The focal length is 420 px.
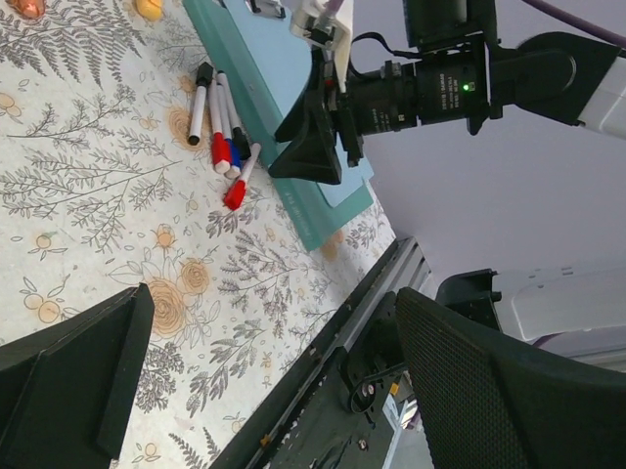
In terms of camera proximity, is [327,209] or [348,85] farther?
[327,209]

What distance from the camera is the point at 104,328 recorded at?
0.10 m

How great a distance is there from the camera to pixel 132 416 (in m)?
0.24

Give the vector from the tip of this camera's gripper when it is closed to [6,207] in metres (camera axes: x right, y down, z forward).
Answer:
(-0.159, -0.036, 0.075)

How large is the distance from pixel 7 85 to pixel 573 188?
73.1cm

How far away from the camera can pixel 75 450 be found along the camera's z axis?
8.8 centimetres

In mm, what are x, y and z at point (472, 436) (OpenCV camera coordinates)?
(34, 43, 92)

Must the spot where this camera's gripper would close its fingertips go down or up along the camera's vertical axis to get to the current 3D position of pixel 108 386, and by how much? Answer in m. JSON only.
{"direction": "down", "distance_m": 0.020}

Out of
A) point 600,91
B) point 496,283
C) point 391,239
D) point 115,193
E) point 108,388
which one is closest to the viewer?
point 108,388

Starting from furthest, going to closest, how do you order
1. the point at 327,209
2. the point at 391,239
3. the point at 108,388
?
1. the point at 391,239
2. the point at 327,209
3. the point at 108,388

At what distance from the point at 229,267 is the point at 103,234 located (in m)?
0.12

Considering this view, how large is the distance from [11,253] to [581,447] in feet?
0.84

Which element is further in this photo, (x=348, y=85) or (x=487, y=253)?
(x=487, y=253)

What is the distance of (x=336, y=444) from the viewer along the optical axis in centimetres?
38.9

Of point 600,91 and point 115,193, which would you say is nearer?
point 115,193

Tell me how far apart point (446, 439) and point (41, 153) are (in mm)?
272

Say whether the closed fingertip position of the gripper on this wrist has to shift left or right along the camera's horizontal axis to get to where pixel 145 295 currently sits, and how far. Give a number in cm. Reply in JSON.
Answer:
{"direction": "left", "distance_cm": 4.2}

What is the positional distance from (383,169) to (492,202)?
0.19m

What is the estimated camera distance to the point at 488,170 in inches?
28.12

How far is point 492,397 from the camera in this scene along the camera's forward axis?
84 millimetres

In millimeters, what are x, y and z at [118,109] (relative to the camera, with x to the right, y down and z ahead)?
(-153, -98, 318)

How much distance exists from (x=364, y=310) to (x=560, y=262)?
395 mm

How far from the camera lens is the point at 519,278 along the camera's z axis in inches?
16.94

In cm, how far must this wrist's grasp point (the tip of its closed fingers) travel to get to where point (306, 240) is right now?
32.6

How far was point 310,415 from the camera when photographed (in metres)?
0.38

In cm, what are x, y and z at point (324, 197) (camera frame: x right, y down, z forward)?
(1.3, -4.5, 52.4)

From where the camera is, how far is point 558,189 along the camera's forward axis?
68.6 centimetres
